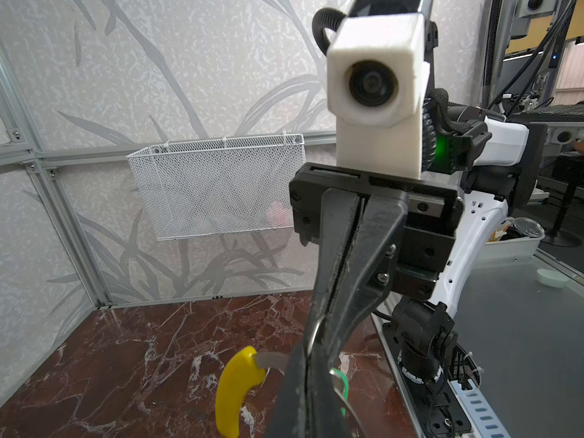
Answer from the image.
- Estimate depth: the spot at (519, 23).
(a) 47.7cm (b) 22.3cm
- a
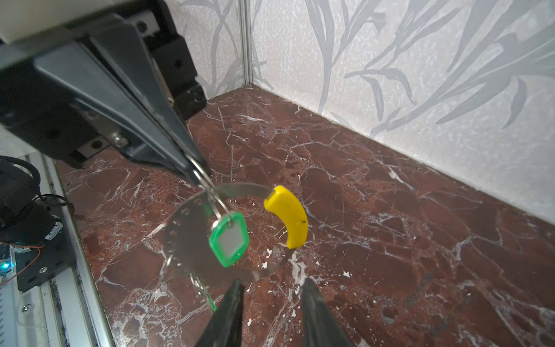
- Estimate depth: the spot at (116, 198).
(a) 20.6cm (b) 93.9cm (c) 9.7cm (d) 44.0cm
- d
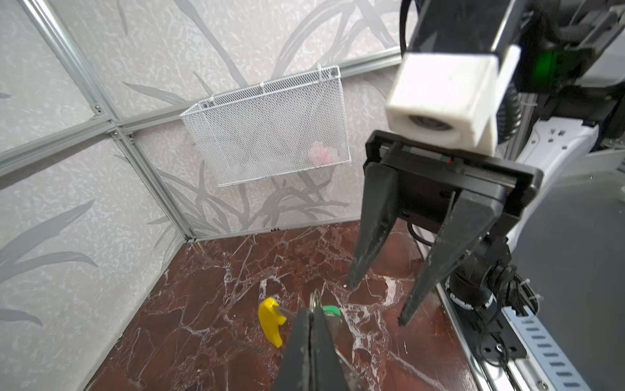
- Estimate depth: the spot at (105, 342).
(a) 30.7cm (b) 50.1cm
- b
